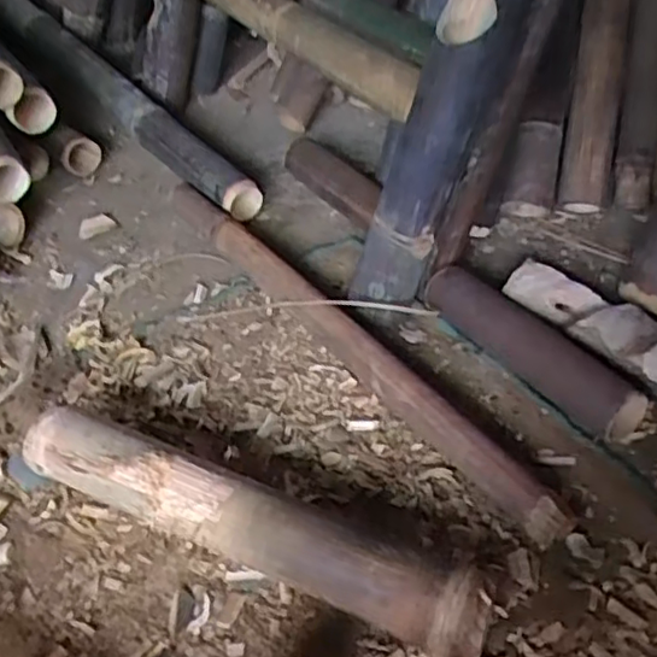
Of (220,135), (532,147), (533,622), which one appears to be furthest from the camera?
(220,135)

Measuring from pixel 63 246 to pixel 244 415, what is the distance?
1.287 feet

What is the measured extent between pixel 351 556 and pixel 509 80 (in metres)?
0.47

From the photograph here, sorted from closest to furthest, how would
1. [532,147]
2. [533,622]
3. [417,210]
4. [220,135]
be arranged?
[533,622], [417,210], [532,147], [220,135]

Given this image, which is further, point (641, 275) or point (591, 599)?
point (641, 275)

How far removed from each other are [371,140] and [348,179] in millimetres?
256

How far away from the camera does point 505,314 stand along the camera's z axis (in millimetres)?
743

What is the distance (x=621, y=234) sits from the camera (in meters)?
0.90

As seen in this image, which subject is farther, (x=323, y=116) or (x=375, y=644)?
(x=323, y=116)

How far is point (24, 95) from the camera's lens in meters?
0.97

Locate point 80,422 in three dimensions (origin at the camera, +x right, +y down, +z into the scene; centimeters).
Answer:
(-21.1, 8.0, 64.0)

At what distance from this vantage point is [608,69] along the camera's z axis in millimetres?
873

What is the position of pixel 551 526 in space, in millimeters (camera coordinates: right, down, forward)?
(174, 154, 580)

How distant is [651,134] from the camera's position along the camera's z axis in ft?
3.22

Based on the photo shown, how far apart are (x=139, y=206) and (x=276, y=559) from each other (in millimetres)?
603

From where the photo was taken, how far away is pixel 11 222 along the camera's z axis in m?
0.94

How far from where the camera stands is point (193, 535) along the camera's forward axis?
594 mm

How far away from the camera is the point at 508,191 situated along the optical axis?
0.89 m

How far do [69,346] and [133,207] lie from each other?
0.868 feet

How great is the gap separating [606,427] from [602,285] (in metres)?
0.24

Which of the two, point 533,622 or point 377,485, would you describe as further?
point 377,485

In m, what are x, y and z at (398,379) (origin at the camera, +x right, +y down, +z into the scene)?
(0.065, 0.047, 0.690)

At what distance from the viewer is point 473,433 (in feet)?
2.11
